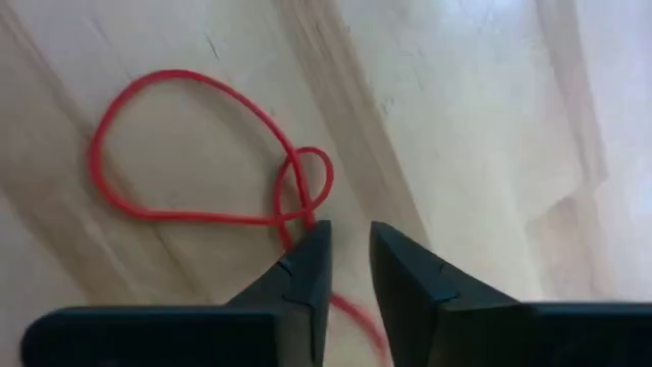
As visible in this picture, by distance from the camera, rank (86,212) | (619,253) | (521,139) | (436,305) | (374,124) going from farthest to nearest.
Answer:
(619,253) → (521,139) → (374,124) → (86,212) → (436,305)

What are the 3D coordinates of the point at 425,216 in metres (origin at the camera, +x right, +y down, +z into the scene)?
(0.036, 0.012, 0.119)

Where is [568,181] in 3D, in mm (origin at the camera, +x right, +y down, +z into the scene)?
(106, 0, 143)

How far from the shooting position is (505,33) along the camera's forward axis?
12.1 centimetres

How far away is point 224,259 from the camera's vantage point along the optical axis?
0.316ft

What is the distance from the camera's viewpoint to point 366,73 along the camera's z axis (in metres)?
0.104

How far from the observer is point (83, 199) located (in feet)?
0.271

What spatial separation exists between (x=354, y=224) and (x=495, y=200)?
0.200ft

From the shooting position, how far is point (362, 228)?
11.1 centimetres

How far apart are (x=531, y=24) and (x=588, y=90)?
42mm

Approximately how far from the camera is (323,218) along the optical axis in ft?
0.347

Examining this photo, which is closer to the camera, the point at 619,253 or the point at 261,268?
the point at 261,268

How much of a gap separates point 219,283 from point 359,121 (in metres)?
0.065

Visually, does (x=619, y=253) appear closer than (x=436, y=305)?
No

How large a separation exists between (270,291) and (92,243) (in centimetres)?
5.4

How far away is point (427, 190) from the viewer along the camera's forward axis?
0.118 meters

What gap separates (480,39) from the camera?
11.8 cm
